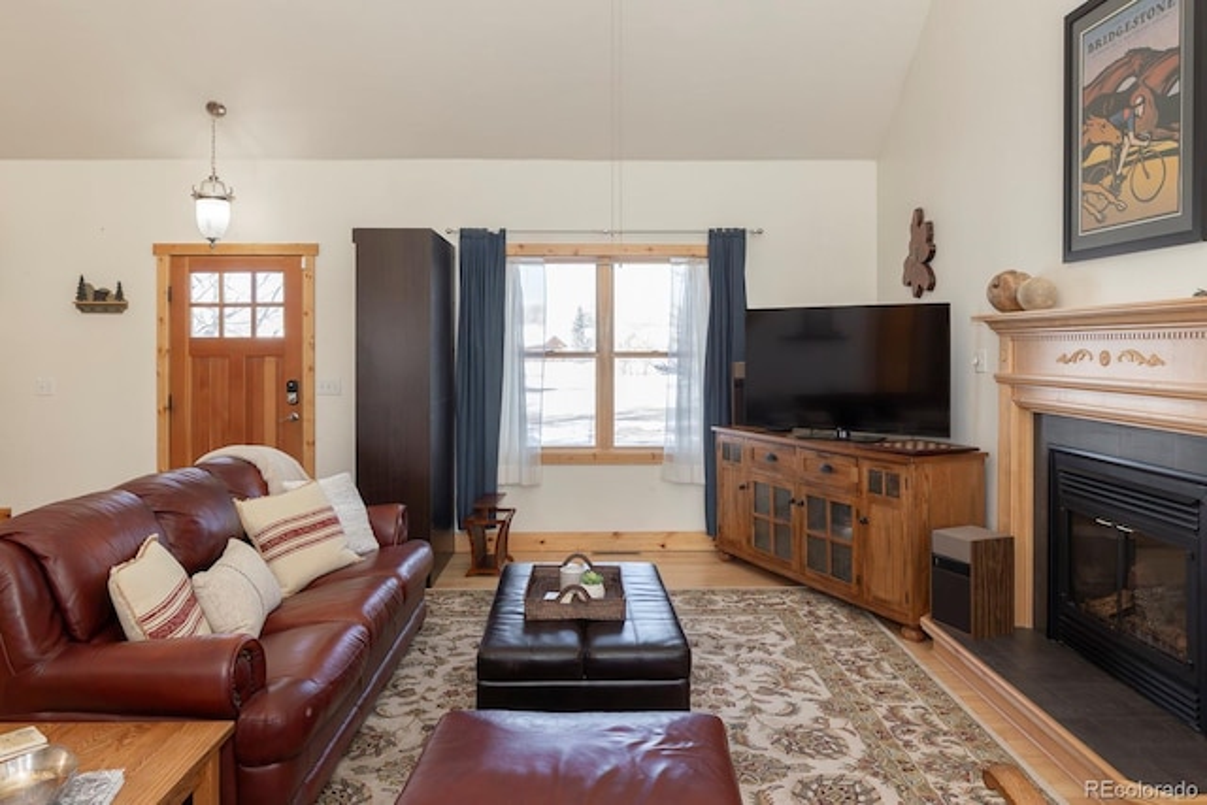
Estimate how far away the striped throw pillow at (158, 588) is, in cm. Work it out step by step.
Edge pixels: (148, 536), (187, 637)
Actual size ≈ 31.8 cm
Apparent size = √((187 - 148)² + (637 - 536)²) = 108 px
Focal length ≈ 720 px
Distance from the camera = focal length · actual size / apparent size = 720 · 31.8 / 108 = 212.0 cm
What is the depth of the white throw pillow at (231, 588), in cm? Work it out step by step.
Edge pixels: (208, 623), (267, 564)
Actual size ≈ 28.1 cm
Apparent size = √((267 - 208)² + (623 - 564)²) = 83 px
Distance from the camera = focal length · actual size / apparent size = 720 · 28.1 / 83 = 243.8 cm
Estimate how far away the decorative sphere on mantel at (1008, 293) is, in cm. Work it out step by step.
Edge pixels: (991, 278), (1029, 278)
Actual size ≈ 17.0 cm
Apparent size = 1029 - 991 = 38 px
Distance from the camera = focal length · actual size / apparent size = 720 · 17.0 / 38 = 322.1 cm
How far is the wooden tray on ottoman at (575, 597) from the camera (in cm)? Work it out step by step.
Edge pixels: (524, 593), (625, 593)
Actual size ≈ 38.0 cm
Apparent size = 625 - 524 = 101 px
Distance from the camera = focal length · actual size / apparent size = 720 · 38.0 / 101 = 270.9 cm
